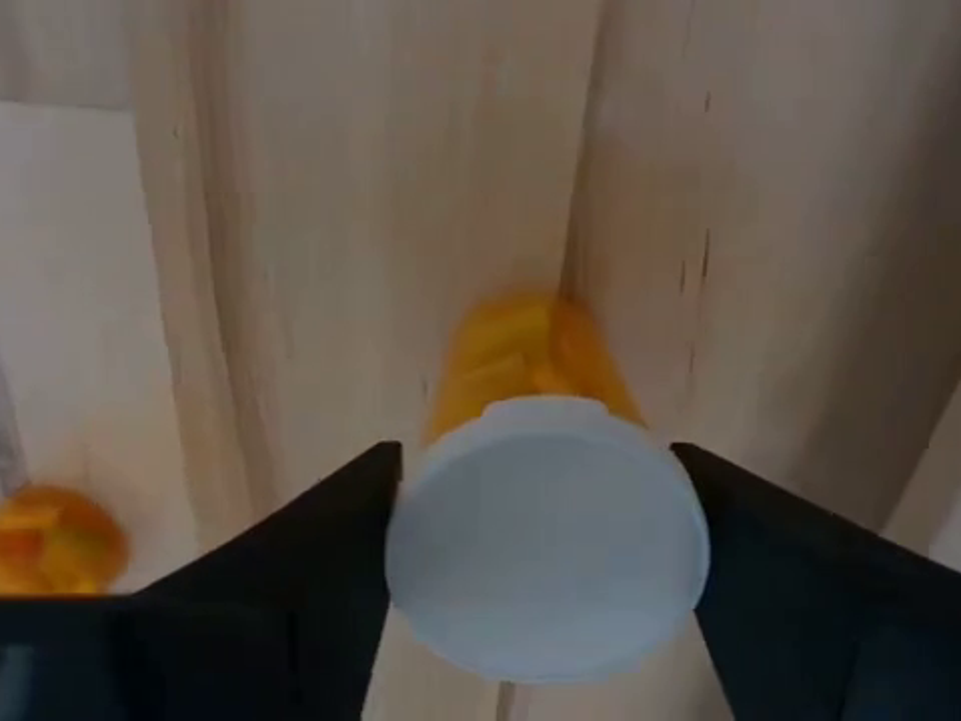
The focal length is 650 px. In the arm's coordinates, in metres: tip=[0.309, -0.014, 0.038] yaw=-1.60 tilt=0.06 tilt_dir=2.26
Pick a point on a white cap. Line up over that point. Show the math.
White cap: at (549, 557)
Spot straight below the gripper: (544, 479)
Offset right in the picture ≈ 0.000 m
Offset up in the picture ≈ 0.005 m, ignoring height (the point only appears below the landing spot because of the viewpoint)
Picture right, in the arm's axes = (cos(yaw), sin(yaw)) = (cos(-1.60), sin(-1.60)) = (-0.029, -1.000)
Picture up, in the arm's axes = (-sin(yaw), cos(yaw)) = (1.000, -0.029)
Move = offset right * picture right + offset up * picture up = 0.000 * (-0.029, -1.000) + 0.005 * (1.000, -0.029) = (0.005, 0.000) m
Goal = tip + move = (0.309, -0.014) + (0.005, 0.000) = (0.314, -0.014) m
Distance to move = sqrt(0.005^2 + 0.000^2) = 0.005 m
Lined up already (within 0.02 m)? 0.005 < 0.02, so yes
